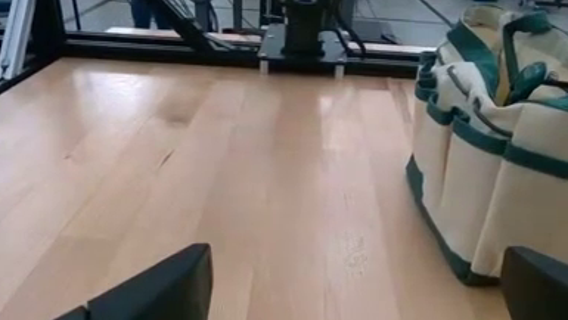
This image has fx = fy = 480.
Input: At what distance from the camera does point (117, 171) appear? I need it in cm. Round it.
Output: 42 centimeters
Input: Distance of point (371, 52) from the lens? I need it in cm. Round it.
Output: 72 centimeters
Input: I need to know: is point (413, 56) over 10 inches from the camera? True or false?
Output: True
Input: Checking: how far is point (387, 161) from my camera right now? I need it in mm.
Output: 455 millimeters
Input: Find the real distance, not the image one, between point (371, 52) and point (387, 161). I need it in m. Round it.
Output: 0.31 meters
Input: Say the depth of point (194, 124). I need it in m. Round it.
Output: 0.51 meters
